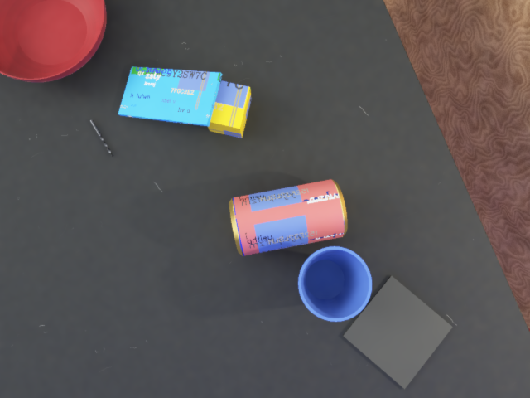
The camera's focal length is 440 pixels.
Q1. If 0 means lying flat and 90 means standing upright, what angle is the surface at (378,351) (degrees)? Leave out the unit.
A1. 0

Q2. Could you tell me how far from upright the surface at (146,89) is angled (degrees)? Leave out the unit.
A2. 70

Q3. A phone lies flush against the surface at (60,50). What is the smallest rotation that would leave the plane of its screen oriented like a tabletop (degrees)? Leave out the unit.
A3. 0

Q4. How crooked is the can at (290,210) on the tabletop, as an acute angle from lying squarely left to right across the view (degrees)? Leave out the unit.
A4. 11

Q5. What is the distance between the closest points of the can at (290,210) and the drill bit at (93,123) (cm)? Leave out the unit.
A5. 16

